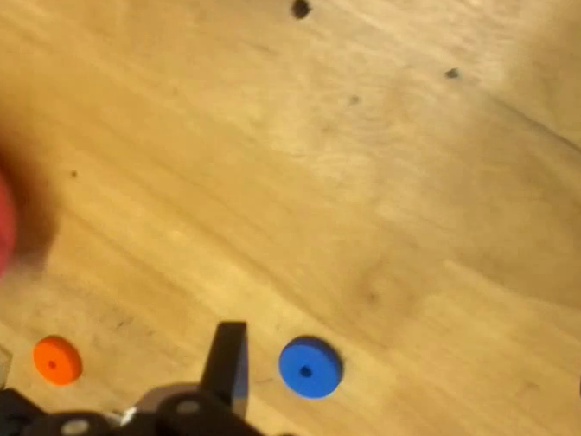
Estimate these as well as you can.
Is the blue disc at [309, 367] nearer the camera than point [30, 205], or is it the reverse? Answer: blue disc at [309, 367]
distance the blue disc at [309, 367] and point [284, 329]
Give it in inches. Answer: 1.1
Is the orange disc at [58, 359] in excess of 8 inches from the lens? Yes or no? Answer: yes
